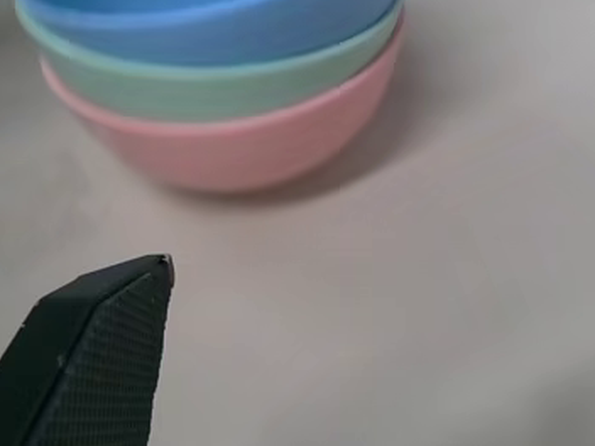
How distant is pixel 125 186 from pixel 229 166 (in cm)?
6.8

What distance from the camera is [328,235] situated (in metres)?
0.241

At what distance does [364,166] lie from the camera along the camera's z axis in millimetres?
262

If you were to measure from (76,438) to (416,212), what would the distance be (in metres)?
0.190

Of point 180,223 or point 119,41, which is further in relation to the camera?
point 180,223

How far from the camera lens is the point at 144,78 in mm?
195

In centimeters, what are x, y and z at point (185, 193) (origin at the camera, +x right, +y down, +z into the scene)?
(-4.4, -1.2, 26.4)

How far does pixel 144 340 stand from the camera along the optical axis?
90mm

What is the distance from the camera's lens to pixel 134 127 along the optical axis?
0.211m

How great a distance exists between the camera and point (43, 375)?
0.066 metres

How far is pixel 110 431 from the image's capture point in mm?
76

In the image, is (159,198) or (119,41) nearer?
(119,41)

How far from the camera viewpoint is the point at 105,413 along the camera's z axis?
0.247 ft

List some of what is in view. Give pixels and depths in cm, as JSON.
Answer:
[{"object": "pink bowl", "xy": [229, 146], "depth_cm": 21.3}]

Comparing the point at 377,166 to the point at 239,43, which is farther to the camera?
the point at 377,166

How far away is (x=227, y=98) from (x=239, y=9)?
28 mm

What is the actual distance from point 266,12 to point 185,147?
54 mm

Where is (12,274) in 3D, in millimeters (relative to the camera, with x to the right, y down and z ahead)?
(-104, 19, 249)
